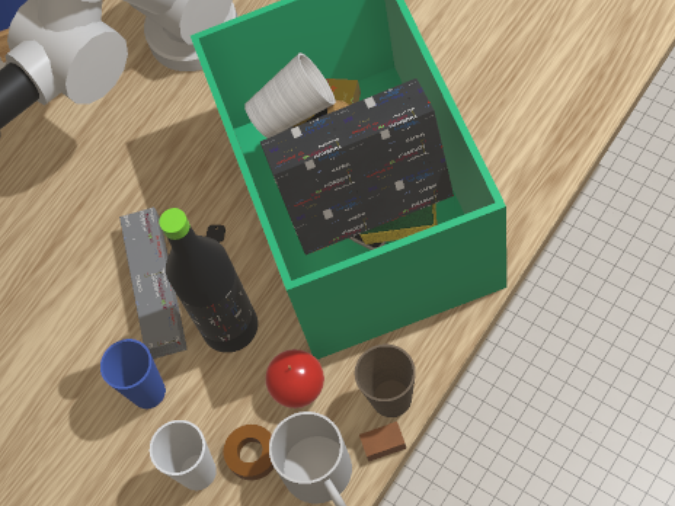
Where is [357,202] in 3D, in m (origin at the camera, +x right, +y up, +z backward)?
(0.023, 0.060, -1.446)

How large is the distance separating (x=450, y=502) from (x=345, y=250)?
0.74 m

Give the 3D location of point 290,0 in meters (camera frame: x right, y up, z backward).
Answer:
(-0.059, 0.315, -1.519)

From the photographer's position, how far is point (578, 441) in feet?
7.17

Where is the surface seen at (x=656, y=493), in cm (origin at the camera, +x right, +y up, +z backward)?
(54.9, -41.6, -212.8)

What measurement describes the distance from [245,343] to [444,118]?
0.38 meters

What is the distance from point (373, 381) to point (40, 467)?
44.0 cm

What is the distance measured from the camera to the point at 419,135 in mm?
1396

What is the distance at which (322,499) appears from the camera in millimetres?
1446

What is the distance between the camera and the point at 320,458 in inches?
58.27

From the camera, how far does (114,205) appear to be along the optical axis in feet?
5.51

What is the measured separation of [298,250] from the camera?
1.61 metres

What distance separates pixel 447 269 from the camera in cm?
144.5

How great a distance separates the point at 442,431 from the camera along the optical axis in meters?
2.22

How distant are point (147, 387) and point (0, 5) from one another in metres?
1.25

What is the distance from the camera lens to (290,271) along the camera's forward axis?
5.242 ft
